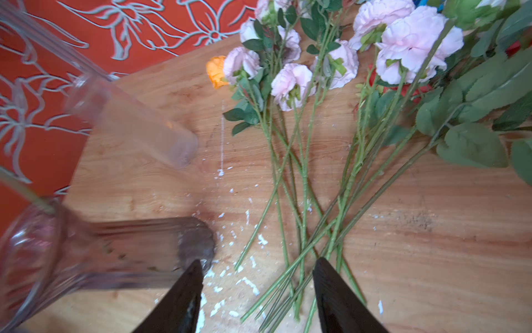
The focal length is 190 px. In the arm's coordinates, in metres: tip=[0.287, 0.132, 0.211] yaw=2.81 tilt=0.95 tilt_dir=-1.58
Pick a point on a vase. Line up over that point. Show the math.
Vase: pixel (61, 254)
Going straight down, the gripper lands at: (315, 254)
Gap right in the picture ~ -0.163 m
Gap up in the picture ~ 0.005 m
Picture right, in the arm's axes = (cos(yaw), sin(yaw)) = (cos(2.81), sin(2.81)) = (-0.946, 0.326)
Picture up, in the arm's axes = (-sin(yaw), cos(yaw)) = (-0.326, -0.946)
Move = gap right * picture right + gap up * picture up = -0.163 * (-0.946, 0.326) + 0.005 * (-0.326, -0.946) = (0.153, -0.058) m
New position = tip + move = (0.287, 0.132) + (0.153, -0.058) = (0.440, 0.074) m
Length of the move = sqrt(0.153**2 + (-0.058)**2) = 0.164 m
Lined up already (within 0.02 m)? 0.164 >= 0.02, so no
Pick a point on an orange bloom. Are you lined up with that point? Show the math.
Orange bloom: pixel (215, 65)
Going straight down, the gripper lands at: (315, 254)
Gap right in the picture ~ -0.161 m
Gap up in the picture ~ 0.350 m
Picture right, in the arm's axes = (cos(yaw), sin(yaw)) = (cos(2.81), sin(2.81)) = (-0.946, 0.326)
Picture up, in the arm's axes = (-sin(yaw), cos(yaw)) = (-0.326, -0.946)
Move = gap right * picture right + gap up * picture up = -0.161 * (-0.946, 0.326) + 0.350 * (-0.326, -0.946) = (0.038, -0.384) m
New position = tip + move = (0.287, 0.132) + (0.038, -0.384) = (0.325, -0.252) m
Length of the move = sqrt(0.038**2 + (-0.384)**2) = 0.386 m
Lined up (within 0.02 m)? 0.386 >= 0.02, so no
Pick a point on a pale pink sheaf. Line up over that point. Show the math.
Pale pink sheaf: pixel (411, 35)
Going straight down, the gripper lands at: (315, 254)
Gap right in the picture ~ 0.142 m
Gap up in the picture ~ 0.203 m
Picture right, in the arm's axes = (cos(yaw), sin(yaw)) = (cos(2.81), sin(2.81)) = (-0.946, 0.326)
Picture up, in the arm's axes = (-sin(yaw), cos(yaw)) = (-0.326, -0.946)
Move = gap right * picture right + gap up * picture up = 0.142 * (-0.946, 0.326) + 0.203 * (-0.326, -0.946) = (-0.201, -0.146) m
New position = tip + move = (0.287, 0.132) + (-0.201, -0.146) = (0.086, -0.014) m
Length of the move = sqrt((-0.201)**2 + (-0.146)**2) = 0.248 m
Lined up already (within 0.02 m)? 0.248 >= 0.02, so no
